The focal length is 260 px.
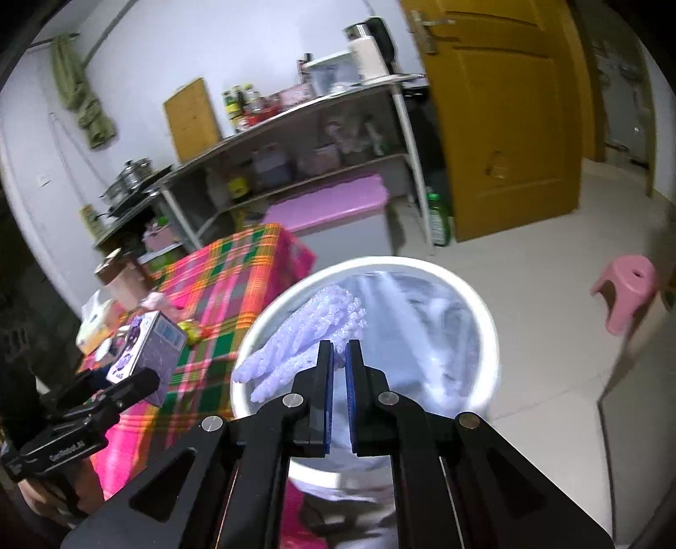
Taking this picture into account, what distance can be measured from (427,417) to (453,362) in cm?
22.9

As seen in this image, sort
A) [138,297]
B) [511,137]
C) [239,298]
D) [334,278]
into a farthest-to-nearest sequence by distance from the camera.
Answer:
[511,137]
[138,297]
[239,298]
[334,278]

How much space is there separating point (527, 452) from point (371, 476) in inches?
23.78

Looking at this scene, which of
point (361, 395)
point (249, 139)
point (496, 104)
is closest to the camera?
point (361, 395)

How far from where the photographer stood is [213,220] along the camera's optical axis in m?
1.23

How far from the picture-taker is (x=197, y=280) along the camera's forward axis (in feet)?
1.48

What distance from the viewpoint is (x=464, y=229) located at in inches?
39.77

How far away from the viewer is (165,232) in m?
1.02

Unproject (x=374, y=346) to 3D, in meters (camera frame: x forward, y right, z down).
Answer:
(0.337, 0.051, 0.083)

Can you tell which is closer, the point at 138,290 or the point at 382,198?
the point at 138,290

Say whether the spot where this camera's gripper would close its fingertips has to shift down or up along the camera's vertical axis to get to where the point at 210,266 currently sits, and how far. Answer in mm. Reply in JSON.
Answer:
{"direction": "up", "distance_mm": 72}

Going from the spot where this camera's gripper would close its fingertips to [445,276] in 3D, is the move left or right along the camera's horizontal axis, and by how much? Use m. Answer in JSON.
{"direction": "right", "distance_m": 0.107}

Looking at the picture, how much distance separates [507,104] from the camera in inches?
25.80

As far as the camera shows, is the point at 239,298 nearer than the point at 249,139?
Yes

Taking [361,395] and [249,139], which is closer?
[361,395]

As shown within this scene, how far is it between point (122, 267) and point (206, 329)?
0.33 metres

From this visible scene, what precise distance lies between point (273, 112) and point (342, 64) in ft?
1.17

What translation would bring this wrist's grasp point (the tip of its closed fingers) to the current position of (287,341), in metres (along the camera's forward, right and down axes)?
(0.002, -0.027, -0.007)

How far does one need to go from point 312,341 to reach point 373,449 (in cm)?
7.1

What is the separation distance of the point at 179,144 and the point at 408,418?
1.60 m

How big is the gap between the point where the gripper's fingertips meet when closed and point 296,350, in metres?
0.02

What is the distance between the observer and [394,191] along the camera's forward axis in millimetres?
1313

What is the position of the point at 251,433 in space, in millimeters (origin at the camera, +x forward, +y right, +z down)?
(61, -24, 42)

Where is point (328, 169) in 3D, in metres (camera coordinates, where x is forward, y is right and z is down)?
(1.112, -0.036, -0.527)

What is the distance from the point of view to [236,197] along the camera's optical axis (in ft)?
4.01

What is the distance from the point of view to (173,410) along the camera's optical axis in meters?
0.23

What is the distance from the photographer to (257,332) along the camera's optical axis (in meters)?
0.27
